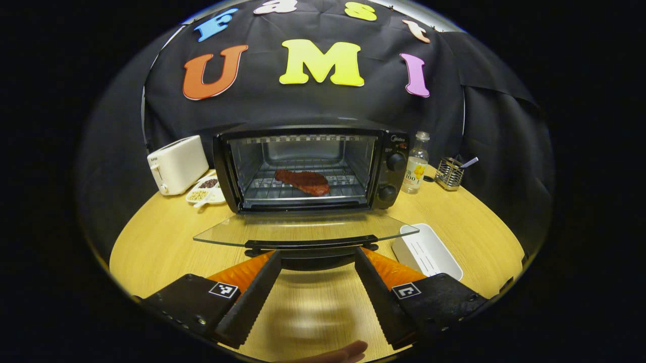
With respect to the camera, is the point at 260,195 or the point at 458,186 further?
the point at 458,186

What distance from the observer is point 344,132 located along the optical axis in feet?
0.76

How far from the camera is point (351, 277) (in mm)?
195

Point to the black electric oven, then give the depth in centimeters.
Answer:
(303, 166), 44.1 centimeters

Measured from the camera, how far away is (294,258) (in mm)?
134

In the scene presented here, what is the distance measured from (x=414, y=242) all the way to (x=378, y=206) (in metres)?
0.11

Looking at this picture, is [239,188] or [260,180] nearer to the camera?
[239,188]

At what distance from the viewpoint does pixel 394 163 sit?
0.25m

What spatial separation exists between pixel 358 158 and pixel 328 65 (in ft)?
1.56

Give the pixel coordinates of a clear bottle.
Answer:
[416,163]

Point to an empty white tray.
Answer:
(426, 250)

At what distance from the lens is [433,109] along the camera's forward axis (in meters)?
0.57

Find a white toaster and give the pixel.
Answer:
[176,164]

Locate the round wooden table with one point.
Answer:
[161,242]

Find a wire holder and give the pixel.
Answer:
(449, 173)

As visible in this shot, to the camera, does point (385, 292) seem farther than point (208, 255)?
No

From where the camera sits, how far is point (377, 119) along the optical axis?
0.58 metres

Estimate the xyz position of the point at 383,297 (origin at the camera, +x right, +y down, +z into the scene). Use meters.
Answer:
(0.037, 0.077, 0.068)

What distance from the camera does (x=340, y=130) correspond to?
0.23 m

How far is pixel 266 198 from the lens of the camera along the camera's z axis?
0.978 ft

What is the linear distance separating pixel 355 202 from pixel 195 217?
368 millimetres

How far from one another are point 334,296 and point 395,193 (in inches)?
8.98

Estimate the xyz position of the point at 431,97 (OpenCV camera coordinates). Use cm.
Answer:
(53.8, -48.7, 54.0)
